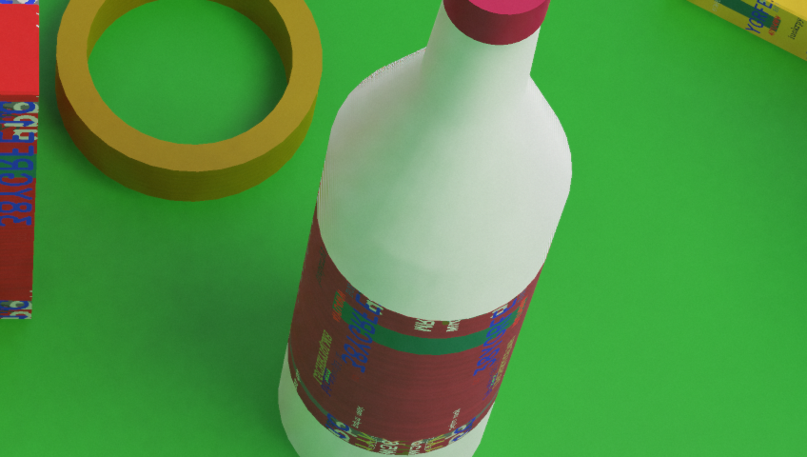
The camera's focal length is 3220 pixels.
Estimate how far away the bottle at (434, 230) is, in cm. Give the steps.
True size ≈ 7.5 cm
Edges: (315, 206), (546, 253)
Size in the image = √((546 - 315)² + (253 - 206)²) = 236 px
Distance from the camera = focal length × true size / size in the image = 3220 × 7.5 / 236 = 102.3 cm
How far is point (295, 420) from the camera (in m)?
1.13
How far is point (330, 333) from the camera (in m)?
1.05
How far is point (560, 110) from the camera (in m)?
1.22
